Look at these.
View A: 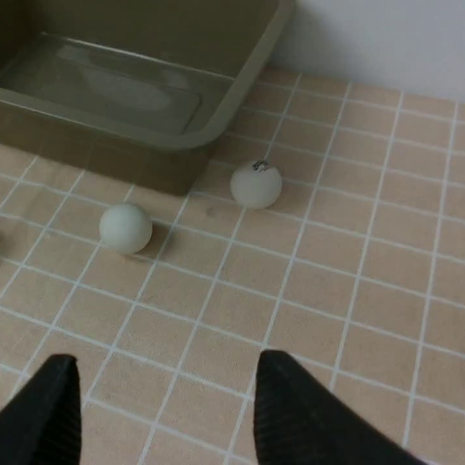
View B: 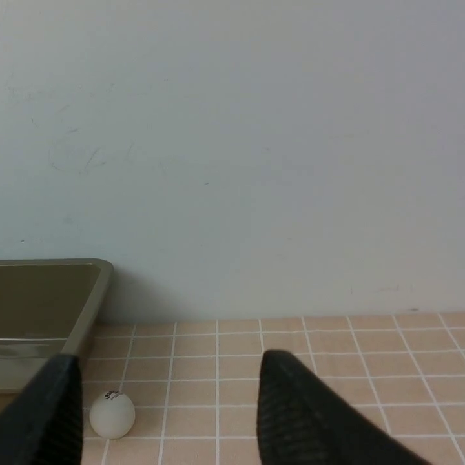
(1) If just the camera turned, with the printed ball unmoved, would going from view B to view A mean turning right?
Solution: No
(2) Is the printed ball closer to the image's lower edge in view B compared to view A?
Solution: Yes
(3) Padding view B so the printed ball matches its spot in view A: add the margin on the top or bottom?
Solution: Bottom
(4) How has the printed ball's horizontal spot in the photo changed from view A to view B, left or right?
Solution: Left
